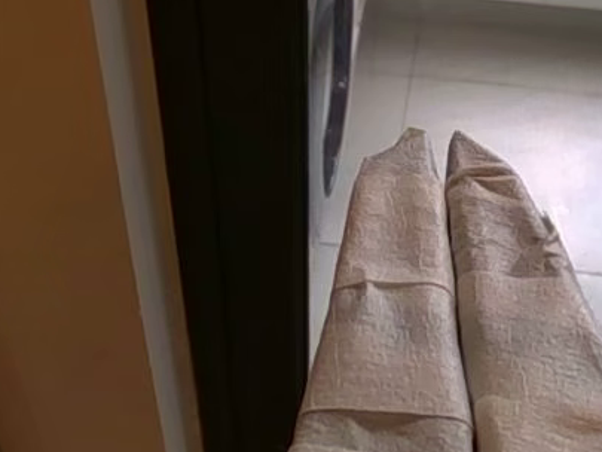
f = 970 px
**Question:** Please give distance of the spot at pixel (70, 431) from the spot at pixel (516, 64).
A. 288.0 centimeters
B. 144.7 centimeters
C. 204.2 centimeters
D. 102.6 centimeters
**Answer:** B. 144.7 centimeters

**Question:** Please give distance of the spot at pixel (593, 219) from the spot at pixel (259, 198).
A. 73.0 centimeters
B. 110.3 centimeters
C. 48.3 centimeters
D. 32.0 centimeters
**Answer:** B. 110.3 centimeters

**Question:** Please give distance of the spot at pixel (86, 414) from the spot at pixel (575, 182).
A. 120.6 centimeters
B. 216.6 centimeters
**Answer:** A. 120.6 centimeters

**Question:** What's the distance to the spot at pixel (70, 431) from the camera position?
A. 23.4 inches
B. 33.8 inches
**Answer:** B. 33.8 inches

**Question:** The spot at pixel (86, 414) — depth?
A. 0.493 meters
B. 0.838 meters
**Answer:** B. 0.838 meters

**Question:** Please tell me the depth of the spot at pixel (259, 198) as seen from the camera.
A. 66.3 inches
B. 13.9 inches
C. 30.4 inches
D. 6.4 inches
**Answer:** C. 30.4 inches

